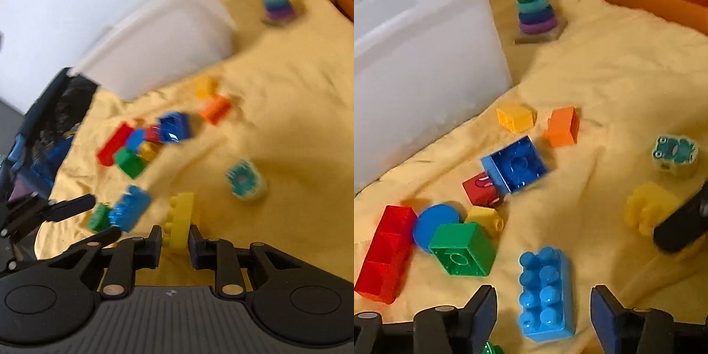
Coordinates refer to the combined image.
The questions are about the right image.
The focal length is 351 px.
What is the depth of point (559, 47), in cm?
37.0
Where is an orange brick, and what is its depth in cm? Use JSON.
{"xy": [562, 126], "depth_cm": 25.3}
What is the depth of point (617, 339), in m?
0.10
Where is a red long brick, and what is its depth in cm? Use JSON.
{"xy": [386, 254], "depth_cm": 22.6}
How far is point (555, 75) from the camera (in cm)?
32.5
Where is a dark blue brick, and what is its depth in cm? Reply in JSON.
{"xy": [514, 164], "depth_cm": 24.1}
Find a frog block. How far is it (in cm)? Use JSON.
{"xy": [673, 154], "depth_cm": 21.1}
